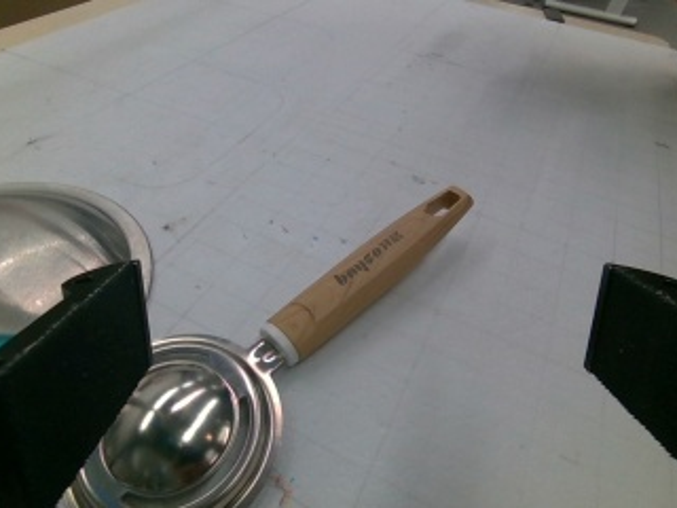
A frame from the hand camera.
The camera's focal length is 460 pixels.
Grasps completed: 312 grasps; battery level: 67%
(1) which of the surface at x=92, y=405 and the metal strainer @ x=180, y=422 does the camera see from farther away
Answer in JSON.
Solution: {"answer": "metal strainer @ x=180, y=422"}
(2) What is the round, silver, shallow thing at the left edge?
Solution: A metal bowl or dish
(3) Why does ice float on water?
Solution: Ice floats because it is less dense than liquid water.
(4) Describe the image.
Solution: A shiny metal kitchen utensil with a wooden handle lies on a white surface beside a round metal dish, with black gripper fingers at both sides.
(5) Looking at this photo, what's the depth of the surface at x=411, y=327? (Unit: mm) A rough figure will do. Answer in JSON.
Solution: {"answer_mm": 203}
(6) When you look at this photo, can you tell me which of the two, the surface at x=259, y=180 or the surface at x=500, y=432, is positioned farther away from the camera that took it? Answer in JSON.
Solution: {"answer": "surface at x=259, y=180"}
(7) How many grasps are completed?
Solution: 312 grasps have been completed.
